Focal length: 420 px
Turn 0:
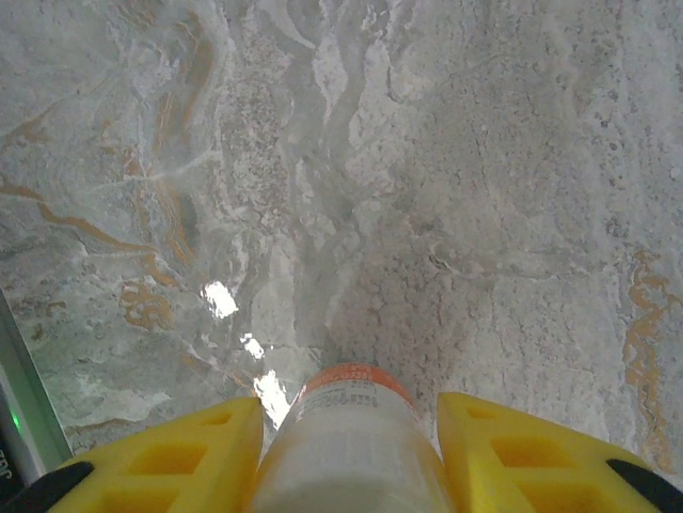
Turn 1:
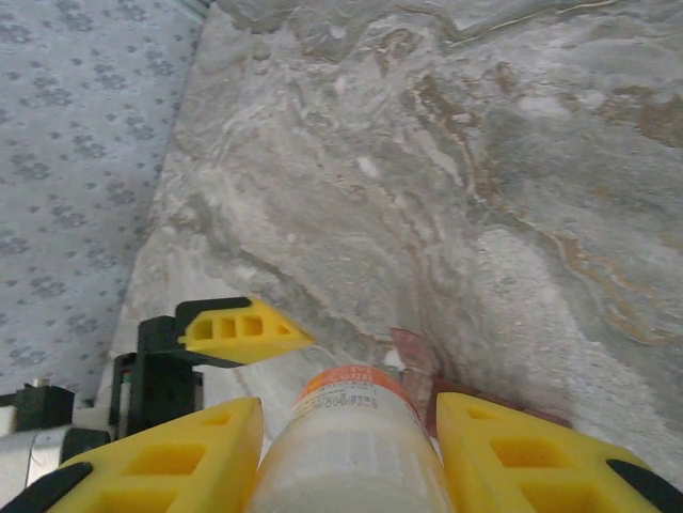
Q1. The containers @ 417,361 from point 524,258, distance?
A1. about 10.3 cm

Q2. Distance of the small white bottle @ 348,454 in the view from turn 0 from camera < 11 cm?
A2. yes

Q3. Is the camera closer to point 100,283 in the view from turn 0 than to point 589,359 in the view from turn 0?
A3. no

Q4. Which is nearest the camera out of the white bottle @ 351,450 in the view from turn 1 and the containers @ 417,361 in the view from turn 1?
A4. the white bottle

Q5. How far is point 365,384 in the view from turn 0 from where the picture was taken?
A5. about 9.5 cm

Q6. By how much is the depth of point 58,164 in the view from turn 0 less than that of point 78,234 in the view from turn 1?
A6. 50.5 cm

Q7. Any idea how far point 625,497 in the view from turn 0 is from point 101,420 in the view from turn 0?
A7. about 16.8 cm

